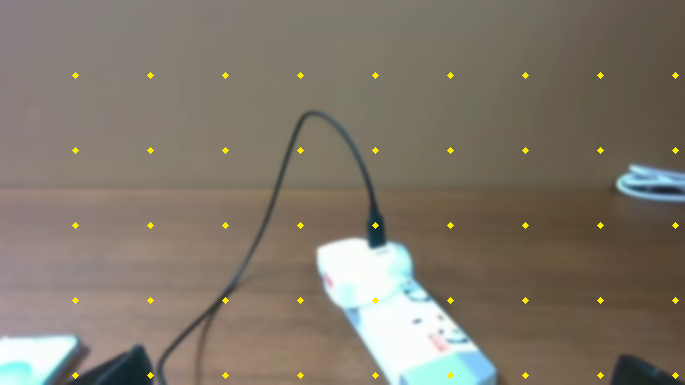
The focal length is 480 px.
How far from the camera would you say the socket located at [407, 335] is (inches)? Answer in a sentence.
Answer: The depth is 13.4 in.
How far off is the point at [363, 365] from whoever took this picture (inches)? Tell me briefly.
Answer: Maybe 13.8 in.
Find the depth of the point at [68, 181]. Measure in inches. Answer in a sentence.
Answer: I'd estimate 27.2 in.
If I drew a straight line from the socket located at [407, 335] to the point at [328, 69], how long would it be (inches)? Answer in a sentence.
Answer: My estimate is 14.4 in.
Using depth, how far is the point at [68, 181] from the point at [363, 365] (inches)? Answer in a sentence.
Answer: My estimate is 21.3 in.
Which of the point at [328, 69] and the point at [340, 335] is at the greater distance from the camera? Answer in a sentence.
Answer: It would be the point at [328, 69].
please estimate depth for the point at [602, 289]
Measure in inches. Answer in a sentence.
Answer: It's about 16.5 in away.
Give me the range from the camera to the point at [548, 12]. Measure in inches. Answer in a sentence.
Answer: It's roughly 21.3 in from the lens.
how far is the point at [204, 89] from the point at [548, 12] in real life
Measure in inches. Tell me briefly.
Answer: Roughly 16.9 in in a straight line.
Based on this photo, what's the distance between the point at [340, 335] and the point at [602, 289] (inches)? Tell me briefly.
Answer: Looks like 9.7 in.
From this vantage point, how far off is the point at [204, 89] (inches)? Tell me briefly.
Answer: Maybe 24.3 in.
